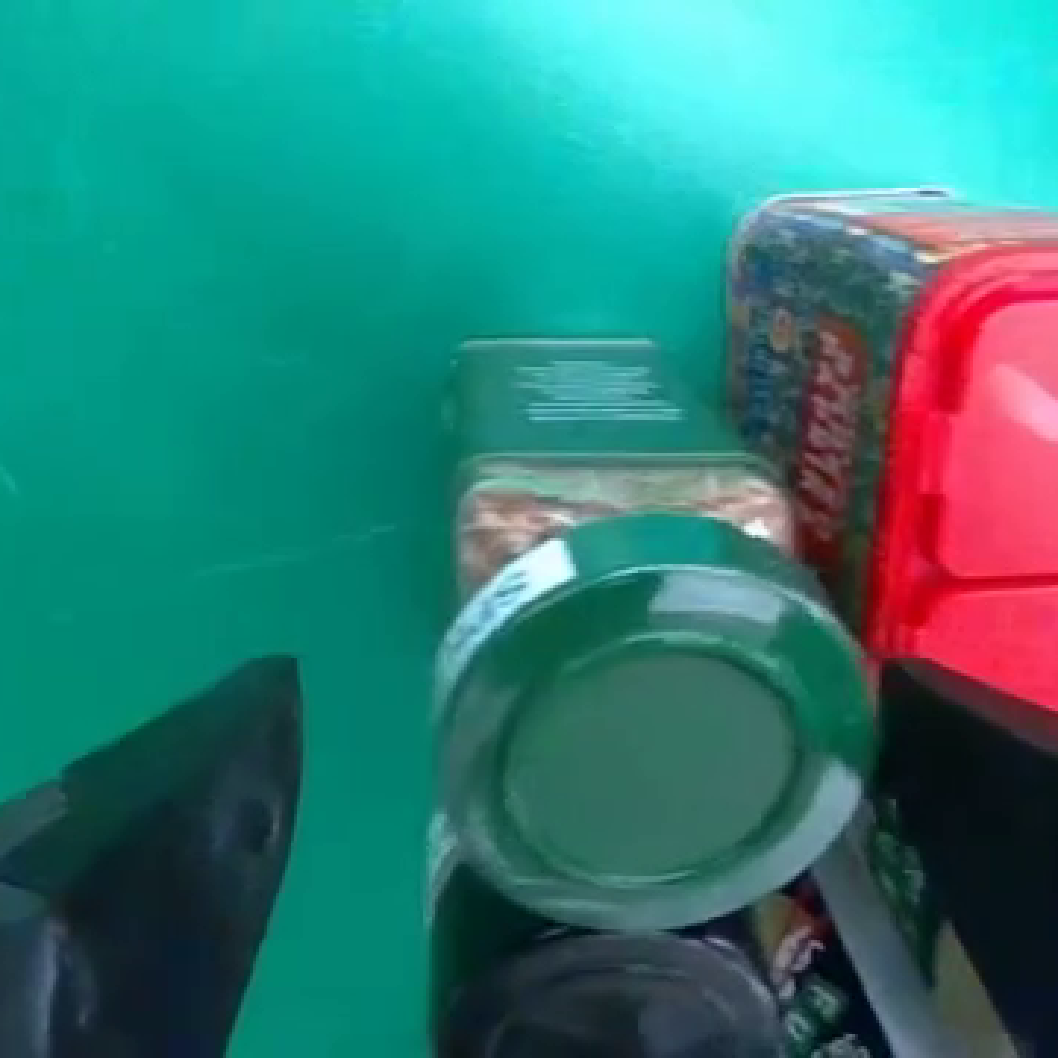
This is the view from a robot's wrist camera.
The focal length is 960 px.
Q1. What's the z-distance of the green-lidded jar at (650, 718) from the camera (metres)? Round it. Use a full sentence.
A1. Looking through the camera, the green-lidded jar at (650, 718) is about 0.09 m away.

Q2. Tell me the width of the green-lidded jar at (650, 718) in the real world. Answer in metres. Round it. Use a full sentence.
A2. A gripper closing on the green-lidded jar at (650, 718) needs an opening of about 0.04 m.

